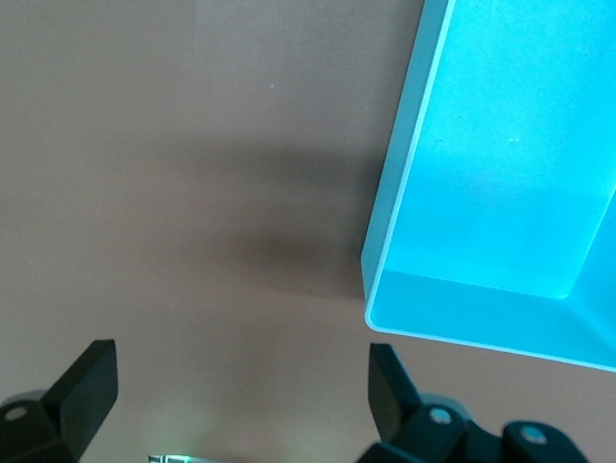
the bin at column 495, row 151 relative offset (hand frame): Right 22.0cm, up 7.4cm, forward 24.7cm
